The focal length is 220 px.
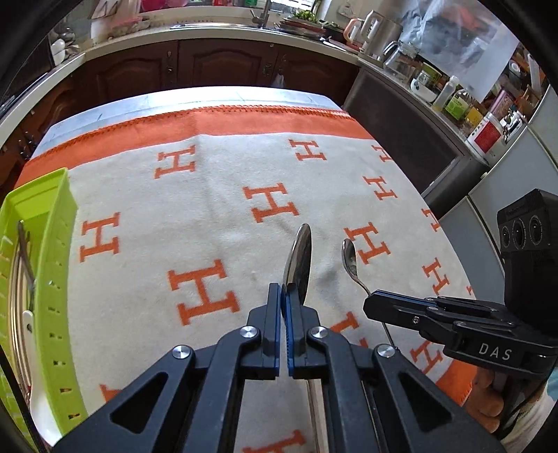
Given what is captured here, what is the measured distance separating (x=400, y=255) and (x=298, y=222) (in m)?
0.130

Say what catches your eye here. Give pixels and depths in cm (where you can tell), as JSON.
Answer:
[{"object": "large spoon", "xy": [298, 261], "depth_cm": 12.8}, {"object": "green tray", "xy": [52, 216]}, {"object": "blanket-covered worktop", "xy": [209, 209], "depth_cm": 18.9}]

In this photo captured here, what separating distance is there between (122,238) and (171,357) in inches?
5.54

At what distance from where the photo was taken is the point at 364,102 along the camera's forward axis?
2.353 feet

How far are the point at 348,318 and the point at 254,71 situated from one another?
33.05 inches

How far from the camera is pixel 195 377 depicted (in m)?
0.061

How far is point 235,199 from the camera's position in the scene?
0.203 m

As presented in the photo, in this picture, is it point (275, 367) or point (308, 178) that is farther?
point (308, 178)

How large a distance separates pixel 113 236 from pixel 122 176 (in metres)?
0.076

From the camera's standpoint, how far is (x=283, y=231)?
0.198 m

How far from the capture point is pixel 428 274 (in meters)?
0.220

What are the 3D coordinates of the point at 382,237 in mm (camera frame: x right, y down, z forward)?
(122, 1, 228)

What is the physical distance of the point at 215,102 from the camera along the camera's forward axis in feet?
1.005

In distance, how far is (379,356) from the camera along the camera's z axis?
0.201 ft

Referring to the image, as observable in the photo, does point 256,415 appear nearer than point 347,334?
Yes

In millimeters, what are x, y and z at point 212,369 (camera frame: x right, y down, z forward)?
(-21, 43, 57)

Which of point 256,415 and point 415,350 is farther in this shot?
point 415,350

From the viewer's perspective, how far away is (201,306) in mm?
146
